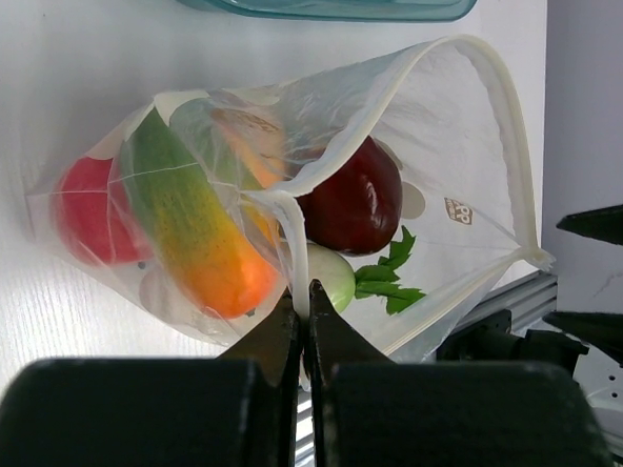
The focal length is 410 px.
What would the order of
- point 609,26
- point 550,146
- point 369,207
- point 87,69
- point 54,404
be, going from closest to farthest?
point 54,404, point 369,207, point 87,69, point 609,26, point 550,146

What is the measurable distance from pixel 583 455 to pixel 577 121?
85.4cm

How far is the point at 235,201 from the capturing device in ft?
0.548

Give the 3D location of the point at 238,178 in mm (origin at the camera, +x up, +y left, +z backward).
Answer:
(23, 30, -168)

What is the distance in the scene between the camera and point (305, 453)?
0.313ft

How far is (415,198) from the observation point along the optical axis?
0.258 m

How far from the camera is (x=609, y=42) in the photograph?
666 millimetres

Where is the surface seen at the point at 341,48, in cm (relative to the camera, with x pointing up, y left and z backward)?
(17.9, -2.9, -39.3)

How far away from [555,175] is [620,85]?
17.0 cm

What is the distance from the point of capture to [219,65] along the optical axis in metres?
0.317

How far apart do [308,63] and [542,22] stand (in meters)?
0.518

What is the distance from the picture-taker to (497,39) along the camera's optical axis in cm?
58.3

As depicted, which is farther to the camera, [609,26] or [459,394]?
[609,26]

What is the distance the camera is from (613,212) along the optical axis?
223 mm

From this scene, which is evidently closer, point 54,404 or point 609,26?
point 54,404

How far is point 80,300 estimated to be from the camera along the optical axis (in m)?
0.273

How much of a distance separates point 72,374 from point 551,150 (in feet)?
2.882

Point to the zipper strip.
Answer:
[505,120]
